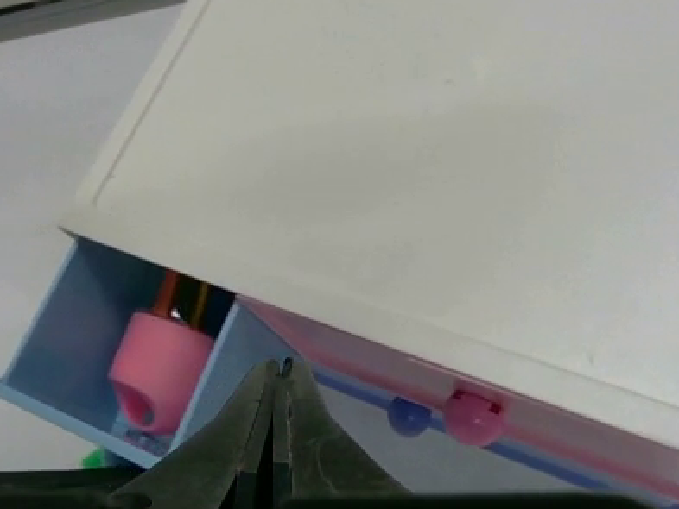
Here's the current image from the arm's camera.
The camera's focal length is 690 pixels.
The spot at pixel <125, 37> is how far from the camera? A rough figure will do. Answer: Maybe 52 centimeters.
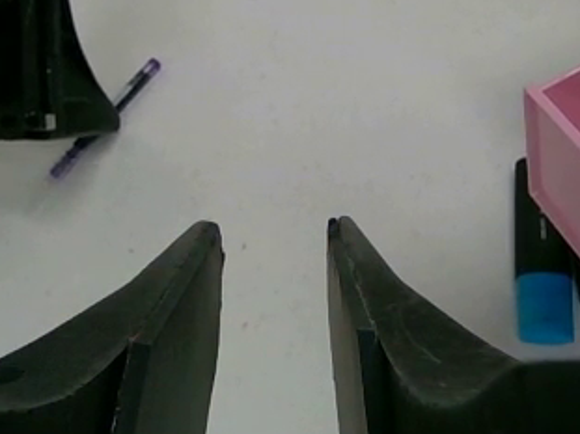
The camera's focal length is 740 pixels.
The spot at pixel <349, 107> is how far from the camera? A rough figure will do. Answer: Maybe 47 centimeters.
